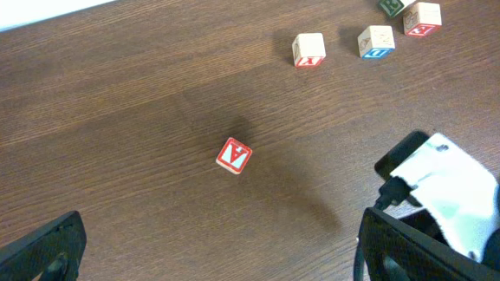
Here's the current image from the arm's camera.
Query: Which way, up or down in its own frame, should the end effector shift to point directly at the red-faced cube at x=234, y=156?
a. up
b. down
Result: b
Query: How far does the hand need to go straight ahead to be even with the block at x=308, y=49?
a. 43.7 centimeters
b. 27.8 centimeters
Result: b
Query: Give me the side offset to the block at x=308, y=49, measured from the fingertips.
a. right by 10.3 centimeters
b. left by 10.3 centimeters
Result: a
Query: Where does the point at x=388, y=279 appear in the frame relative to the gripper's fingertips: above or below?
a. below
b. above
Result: a
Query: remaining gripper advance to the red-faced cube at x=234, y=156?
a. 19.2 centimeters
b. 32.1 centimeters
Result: a
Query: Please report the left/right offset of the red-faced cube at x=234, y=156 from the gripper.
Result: Right by 1.1 centimeters
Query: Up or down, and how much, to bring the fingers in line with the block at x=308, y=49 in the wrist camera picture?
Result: Up by 0.5 centimeters
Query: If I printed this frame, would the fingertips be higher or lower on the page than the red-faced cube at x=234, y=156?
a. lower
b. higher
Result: a
